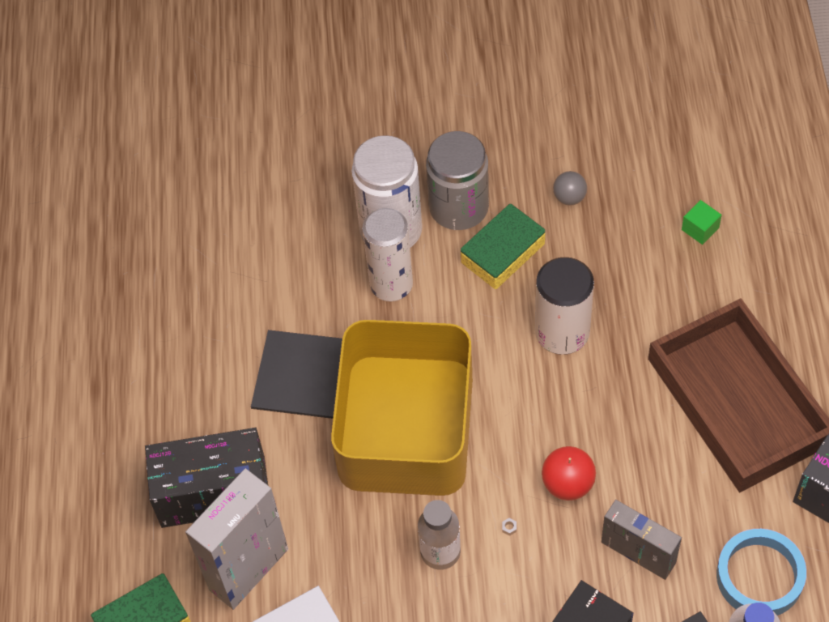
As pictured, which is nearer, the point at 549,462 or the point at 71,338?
the point at 549,462

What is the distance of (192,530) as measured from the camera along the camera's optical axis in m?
1.799

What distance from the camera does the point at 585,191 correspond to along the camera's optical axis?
2.159 metres

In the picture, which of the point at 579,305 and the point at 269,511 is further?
the point at 579,305

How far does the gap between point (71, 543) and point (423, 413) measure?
1.413ft

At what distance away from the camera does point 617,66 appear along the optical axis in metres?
2.288

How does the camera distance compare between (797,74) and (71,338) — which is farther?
(797,74)

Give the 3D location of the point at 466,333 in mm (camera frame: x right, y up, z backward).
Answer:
(60, -26, -1994)

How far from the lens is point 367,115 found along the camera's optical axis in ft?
7.435

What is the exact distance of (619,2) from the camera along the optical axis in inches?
92.21

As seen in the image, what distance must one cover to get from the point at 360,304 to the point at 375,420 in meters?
0.161

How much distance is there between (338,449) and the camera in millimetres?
1990

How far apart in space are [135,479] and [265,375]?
19.6 cm

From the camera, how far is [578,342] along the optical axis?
205.6cm

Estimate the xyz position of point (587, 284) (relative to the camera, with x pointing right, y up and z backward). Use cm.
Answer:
(19.7, 3.0, -198.0)

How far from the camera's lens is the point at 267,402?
2.054m

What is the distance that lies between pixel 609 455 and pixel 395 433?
0.249 m
